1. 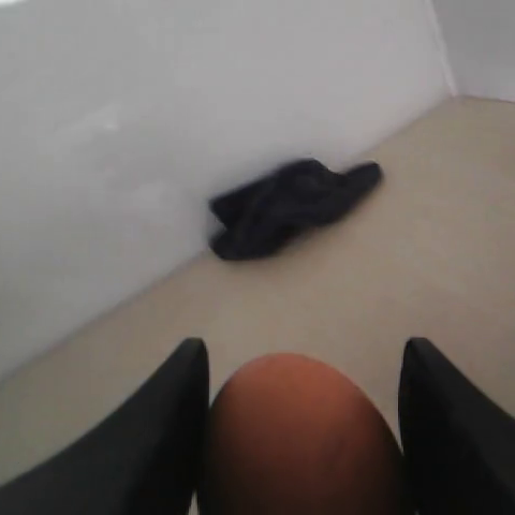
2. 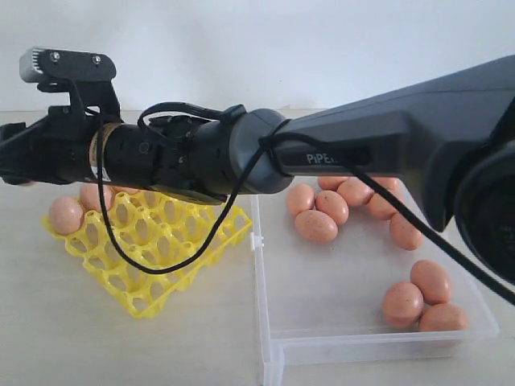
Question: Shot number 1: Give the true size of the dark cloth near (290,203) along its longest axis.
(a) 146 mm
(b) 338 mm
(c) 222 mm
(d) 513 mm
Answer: c

